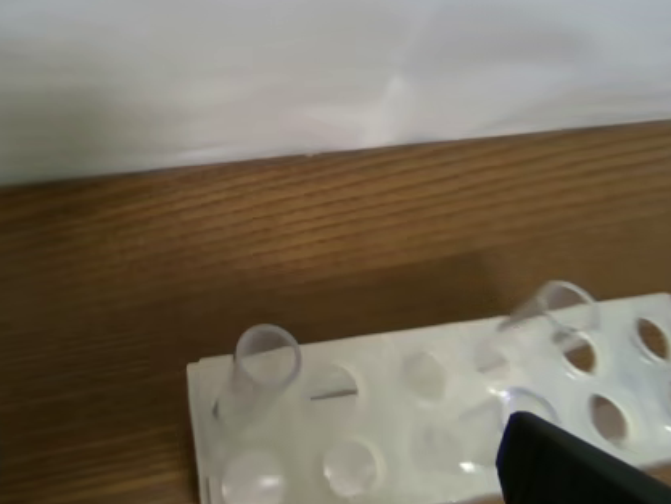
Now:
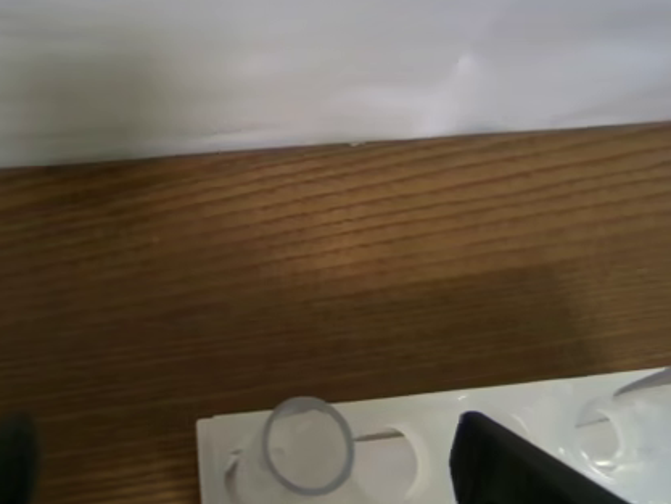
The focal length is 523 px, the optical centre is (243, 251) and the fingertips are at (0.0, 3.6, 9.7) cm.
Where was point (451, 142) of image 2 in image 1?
[393, 151]
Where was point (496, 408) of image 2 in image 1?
[415, 347]
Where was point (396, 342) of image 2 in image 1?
[351, 320]
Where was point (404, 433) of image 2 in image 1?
[347, 369]
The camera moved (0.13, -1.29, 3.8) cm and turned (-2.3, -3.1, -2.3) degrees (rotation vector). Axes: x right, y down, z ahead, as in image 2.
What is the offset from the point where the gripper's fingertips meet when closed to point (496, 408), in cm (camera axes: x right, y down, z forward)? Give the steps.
Same point in image 1: (415, 347)
Lens distortion: small
With the camera's turn undone = (415, 347) rotated by (2.3, 3.1, 2.3) degrees = (442, 335)
Disparity in y = 335 - 408 = -73 px
Pixels from centre = 335 - 251 = 84 px
Depth = (focal length * move down - pixels from centre * move ahead) / disparity = (523 * (-1.29) - 84 * 3.8) / (-73) = (-674.67 - 319.2) / (-73) = -993.87 / (-73) = 13.6 cm
Right of the camera = (x - centre x) * depth / focal length = (496 - 243) * 13.6 / 523 = 6.6 cm
Down from the camera = (y - centre y) * depth / focal length = (408 - 251) * 13.6 / 523 = 4.1 cm
From the fingertips = (right, down, depth) - fingertips = (6.6, 4.1, 13.6) - (0.0, 3.6, 9.7) = (6.6, 0.5, 3.9) cm
Between the fingers? no
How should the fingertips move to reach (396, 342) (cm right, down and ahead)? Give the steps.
Same point in image 1: (351, 320)
Lens distortion: small
With the camera's turn undone = (351, 320) rotated by (2.3, 3.1, 2.3) degrees = (378, 304)
Disparity in y = 304 - 342 = -38 px
Pixels from centre = 304 - 251 = 53 px
Depth = (focal length * move down - pixels from centre * move ahead) / disparity = (523 * (-1.29) - 53 * 3.8) / (-38) = (-674.67 - 201.4) / (-38) = -876.07 / (-38) = 23.1 cm
Right of the camera = (x - centre x) * depth / focal length = (396 - 243) * 23.1 / 523 = 6.8 cm
Down from the camera = (y - centre y) * depth / focal length = (342 - 251) * 23.1 / 523 = 4.0 cm
From the fingertips = (right, down, depth) - fingertips = (6.8, 4.0, 23.1) - (0.0, 3.6, 9.7) = (6.8, 0.4, 13.4) cm
Between the fingers? no
